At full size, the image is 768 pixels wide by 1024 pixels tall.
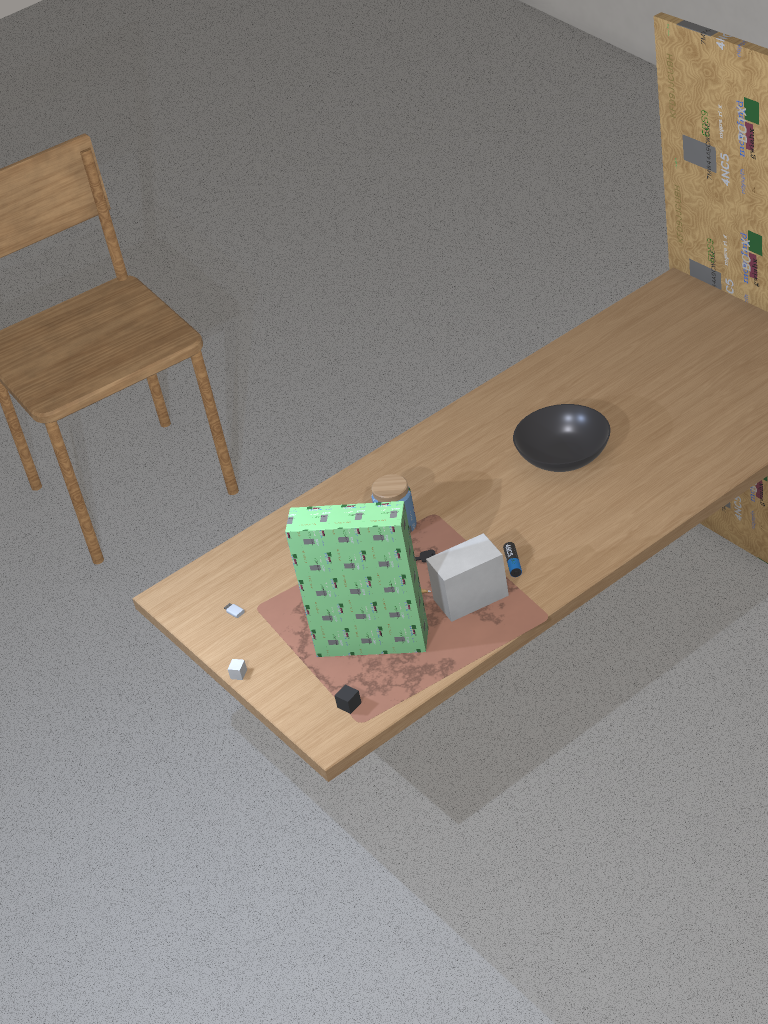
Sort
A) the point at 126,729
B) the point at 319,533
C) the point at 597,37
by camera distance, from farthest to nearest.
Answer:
the point at 597,37, the point at 126,729, the point at 319,533

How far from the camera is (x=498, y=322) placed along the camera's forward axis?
4.837 metres

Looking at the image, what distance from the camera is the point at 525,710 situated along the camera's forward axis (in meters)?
3.728

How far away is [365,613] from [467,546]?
0.714 feet

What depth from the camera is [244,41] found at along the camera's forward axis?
21.198 ft

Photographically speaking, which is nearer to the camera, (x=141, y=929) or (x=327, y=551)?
(x=327, y=551)

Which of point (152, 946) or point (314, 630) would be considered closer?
point (314, 630)

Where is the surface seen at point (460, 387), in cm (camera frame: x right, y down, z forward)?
(19.9, -32.4, 463.6)

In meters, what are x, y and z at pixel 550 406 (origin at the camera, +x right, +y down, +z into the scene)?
(0.308, -0.195, 3.298)

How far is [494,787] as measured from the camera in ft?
11.749

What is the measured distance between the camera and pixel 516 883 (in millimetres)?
3391

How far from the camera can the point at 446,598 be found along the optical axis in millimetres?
2945

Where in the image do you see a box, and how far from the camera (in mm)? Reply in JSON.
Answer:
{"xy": [467, 577], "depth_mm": 2935}

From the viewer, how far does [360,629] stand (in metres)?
2.909

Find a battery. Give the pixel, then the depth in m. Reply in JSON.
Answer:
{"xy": [512, 559], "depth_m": 3.040}

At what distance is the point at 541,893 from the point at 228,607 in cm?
84.2

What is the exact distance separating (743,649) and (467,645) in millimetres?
1046

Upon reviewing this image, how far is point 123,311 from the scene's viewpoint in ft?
14.121

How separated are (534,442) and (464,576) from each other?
449 millimetres
